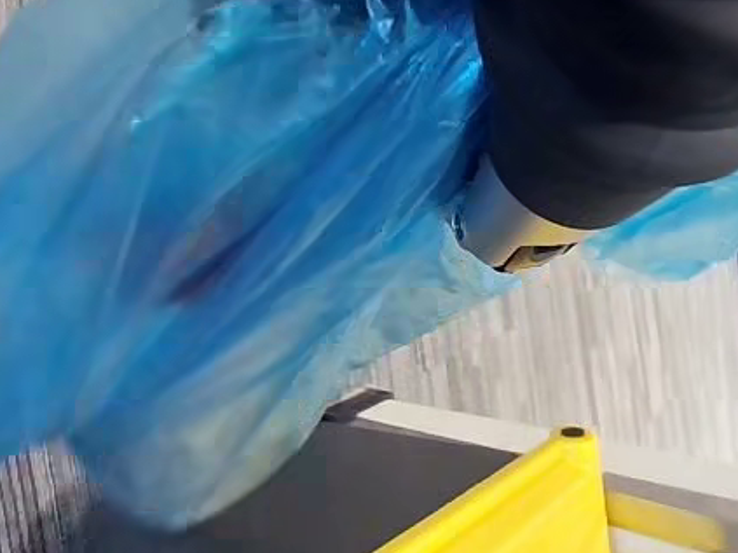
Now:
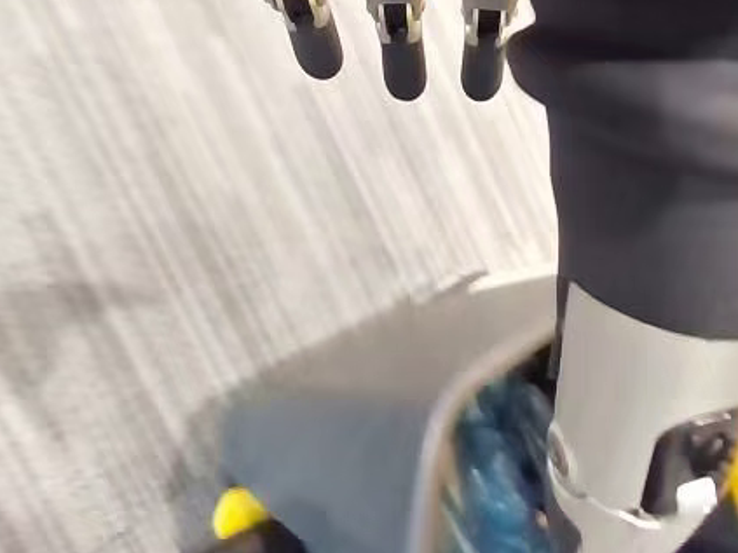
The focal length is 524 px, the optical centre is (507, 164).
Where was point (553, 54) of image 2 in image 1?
on the gripper
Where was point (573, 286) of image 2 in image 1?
on the gripper
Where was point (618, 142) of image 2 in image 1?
on the gripper
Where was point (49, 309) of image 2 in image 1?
out of view
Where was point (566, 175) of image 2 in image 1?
on the gripper
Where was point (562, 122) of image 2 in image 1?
on the gripper
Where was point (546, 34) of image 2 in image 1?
on the gripper
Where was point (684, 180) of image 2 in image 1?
on the gripper
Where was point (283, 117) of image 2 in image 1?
hidden
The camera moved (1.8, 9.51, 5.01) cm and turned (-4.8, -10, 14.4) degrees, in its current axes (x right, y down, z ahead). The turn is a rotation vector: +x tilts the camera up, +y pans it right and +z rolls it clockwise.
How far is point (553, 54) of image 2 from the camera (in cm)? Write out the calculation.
Match in image 1: it moves with the camera, so can't triangulate
Estimated depth ≈ 6.9 cm
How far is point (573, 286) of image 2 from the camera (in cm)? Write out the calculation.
Match in image 1: it moves with the camera, so can't triangulate
Estimated depth ≈ 9.6 cm
